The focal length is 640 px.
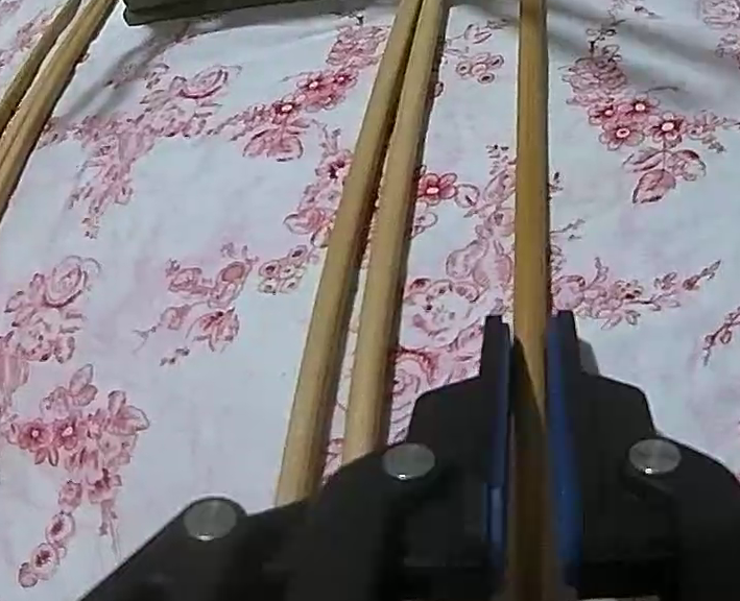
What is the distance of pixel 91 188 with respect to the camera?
0.644 feet

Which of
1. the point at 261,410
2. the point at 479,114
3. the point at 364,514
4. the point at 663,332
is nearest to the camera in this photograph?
the point at 364,514

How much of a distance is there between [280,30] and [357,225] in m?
0.095

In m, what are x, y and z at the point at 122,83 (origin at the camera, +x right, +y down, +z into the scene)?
(-0.097, -0.075, 0.221)

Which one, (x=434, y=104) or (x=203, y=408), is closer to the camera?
(x=203, y=408)

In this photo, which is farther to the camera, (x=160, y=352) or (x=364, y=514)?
(x=160, y=352)

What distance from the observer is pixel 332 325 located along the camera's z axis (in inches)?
5.77

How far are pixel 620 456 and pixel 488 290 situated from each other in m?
0.066

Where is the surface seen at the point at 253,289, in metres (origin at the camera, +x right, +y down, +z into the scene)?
(-0.030, -0.002, 0.160)

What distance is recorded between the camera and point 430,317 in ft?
0.469

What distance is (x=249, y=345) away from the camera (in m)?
0.153

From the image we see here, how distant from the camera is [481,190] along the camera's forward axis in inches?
6.08

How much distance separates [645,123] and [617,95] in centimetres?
1.3

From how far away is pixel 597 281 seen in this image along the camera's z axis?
135mm

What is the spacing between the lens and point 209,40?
218mm

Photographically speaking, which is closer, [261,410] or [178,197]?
[261,410]

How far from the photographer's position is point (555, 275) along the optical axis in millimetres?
139

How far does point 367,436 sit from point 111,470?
0.069m

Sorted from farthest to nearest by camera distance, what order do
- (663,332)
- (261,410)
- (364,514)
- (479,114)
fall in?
(479,114) > (261,410) > (663,332) > (364,514)

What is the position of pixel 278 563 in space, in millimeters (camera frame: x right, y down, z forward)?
(-13, 33, 75)

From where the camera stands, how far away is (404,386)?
138 millimetres

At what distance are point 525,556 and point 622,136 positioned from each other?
0.344 feet

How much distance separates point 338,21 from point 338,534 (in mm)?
177
